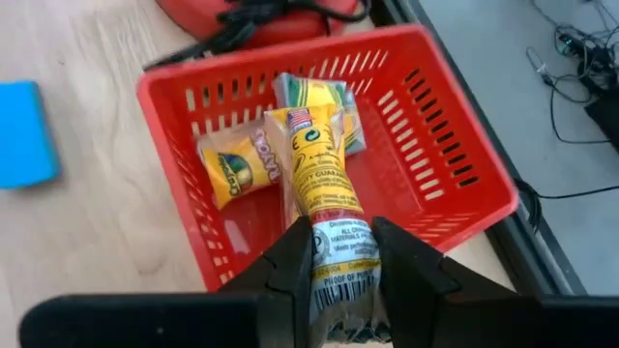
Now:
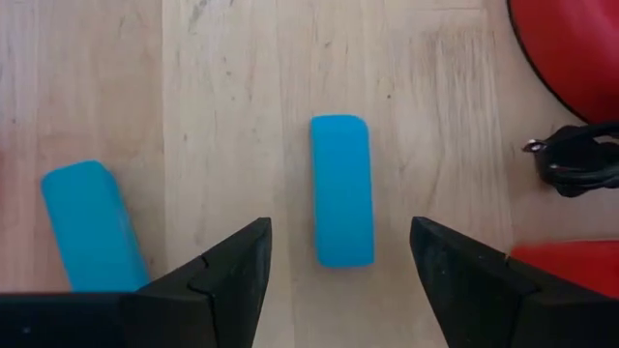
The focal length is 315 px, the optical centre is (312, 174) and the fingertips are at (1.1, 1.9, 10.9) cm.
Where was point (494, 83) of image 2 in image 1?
[152, 41]
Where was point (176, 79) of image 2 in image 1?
out of view
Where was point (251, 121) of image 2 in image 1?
out of view
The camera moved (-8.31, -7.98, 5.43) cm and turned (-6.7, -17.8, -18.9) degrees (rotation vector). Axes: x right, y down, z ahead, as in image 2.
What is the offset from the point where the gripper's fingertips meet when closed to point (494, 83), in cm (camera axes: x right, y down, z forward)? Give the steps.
Match in image 1: (152, 41)
Lens distortion: small
Corrected for the turn = (152, 41) rotated by (6.7, 17.8, 18.9) degrees = (308, -21)
Disparity in x = 308 - 494 = -186 px
Pixels from centre = 308 - 312 = -4 px
Depth = (focal length * move right - pixels from centre * move ahead) / disparity = (315 * (-8.31) - (-4) * 5.43) / (-186) = (-2617.65 - (-21.72)) / (-186) = -2595.93 / (-186) = 14.0 cm
Right of the camera = (x - centre x) * depth / focal length = (494 - 312) * 14.0 / 315 = 8.1 cm
Down from the camera = (y - centre y) * depth / focal length = (83 - 174) * 14.0 / 315 = -4.0 cm
Offset = (right, down, depth) - fingertips = (8.1, -4.0, 14.0) - (1.1, 1.9, 10.9) = (7.0, -5.9, 3.1) cm
Between the fingers? no
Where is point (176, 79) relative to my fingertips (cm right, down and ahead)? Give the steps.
Match in image 1: out of view, so can't triangulate
Depth by eye ~ 12.7 cm
Right of the camera = (x - centre x) * depth / focal length = (176 - 312) * 12.7 / 315 = -5.5 cm
Down from the camera = (y - centre y) * depth / focal length = (79 - 174) * 12.7 / 315 = -3.8 cm
Offset = (right, down, depth) - fingertips = (-5.5, -3.8, 12.7) - (1.1, 1.9, 10.9) = (-6.6, -5.7, 1.8) cm
Between the fingers? no
